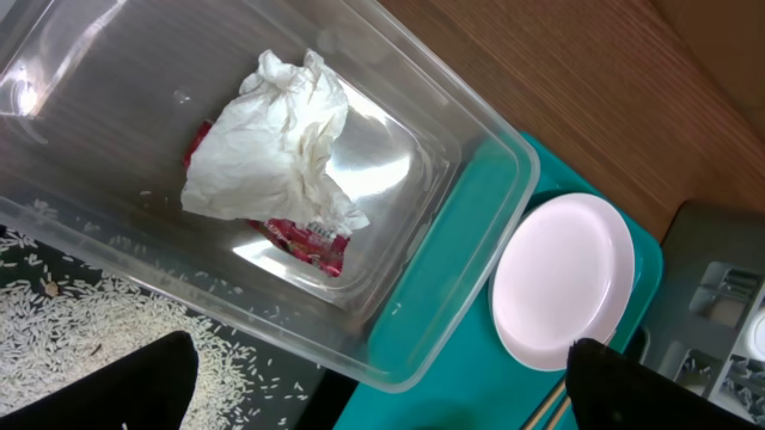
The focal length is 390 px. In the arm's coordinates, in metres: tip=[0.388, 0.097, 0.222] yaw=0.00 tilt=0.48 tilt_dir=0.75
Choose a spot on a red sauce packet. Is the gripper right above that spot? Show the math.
Red sauce packet: at (314, 245)
Spot straight below the gripper: (288, 230)
Gap right in the image ≈ 0.019 m
Gap up in the image ≈ -0.013 m
Image right, in the arm's axes = (cos(yaw), sin(yaw)) = (cos(0.00), sin(0.00)) = (1.000, 0.000)
Image up, in the arm's axes = (-sin(yaw), cos(yaw)) = (0.000, 1.000)
Move = gap right × image right + gap up × image up = 0.019 × (1.000, 0.000) + (-0.013) × (0.000, 1.000) = (0.019, -0.013) m
New position = tip + move = (0.388, 0.097) + (0.019, -0.013) = (0.407, 0.084) m
Distance to move = √(0.019² + (-0.013)²) = 0.023 m
Lined up (within 0.02 m)? 0.023 ≥ 0.02, so no
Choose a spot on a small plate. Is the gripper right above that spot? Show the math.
Small plate: at (562, 281)
Spot straight below the gripper: (288, 230)
Gap right in the image ≈ 0.291 m
Gap up in the image ≈ -0.078 m
Image right, in the arm's axes = (cos(yaw), sin(yaw)) = (cos(0.00), sin(0.00)) = (1.000, 0.000)
Image up, in the arm's axes = (-sin(yaw), cos(yaw)) = (0.000, 1.000)
Move = gap right × image right + gap up × image up = 0.291 × (1.000, 0.000) + (-0.078) × (0.000, 1.000) = (0.291, -0.078) m
New position = tip + move = (0.388, 0.097) + (0.291, -0.078) = (0.679, 0.019) m
Distance to move = √(0.291² + (-0.078)²) = 0.301 m
Lined up (within 0.02 m)? 0.301 ≥ 0.02, so no
